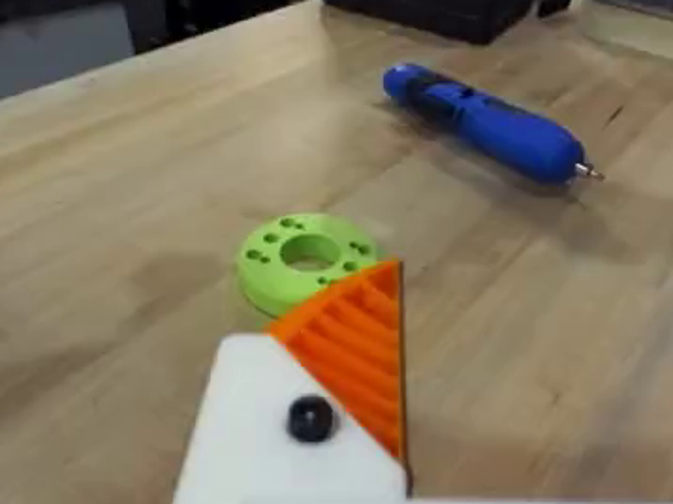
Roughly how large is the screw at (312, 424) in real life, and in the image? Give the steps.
Actual size ≈ 1.0 cm
Endpoints: (312, 395), (312, 442)
Apparent size = 442 − 395 = 47 px
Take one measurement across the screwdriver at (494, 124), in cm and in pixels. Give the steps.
Actual size ≈ 4.3 cm
Endpoints: (481, 150), (506, 103)
Apparent size = √((506 − 481)² + (150 − 103)²) = 53 px
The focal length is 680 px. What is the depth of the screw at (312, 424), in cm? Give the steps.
Depth = focal length × actual size / apparent size = 680 × 1.0 / 47 = 14.5 cm
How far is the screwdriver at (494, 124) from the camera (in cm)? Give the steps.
Depth = focal length × actual size / apparent size = 680 × 4.3 / 53 = 55.2 cm
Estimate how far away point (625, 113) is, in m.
0.68
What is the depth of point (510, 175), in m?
0.57
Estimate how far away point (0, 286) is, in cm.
41.0
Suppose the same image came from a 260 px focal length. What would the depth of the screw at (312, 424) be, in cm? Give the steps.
Depth = focal length × actual size / apparent size = 260 × 1.0 / 47 = 5.5 cm
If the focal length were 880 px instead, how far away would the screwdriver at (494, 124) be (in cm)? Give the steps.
Depth = focal length × actual size / apparent size = 880 × 4.3 / 53 = 71.4 cm
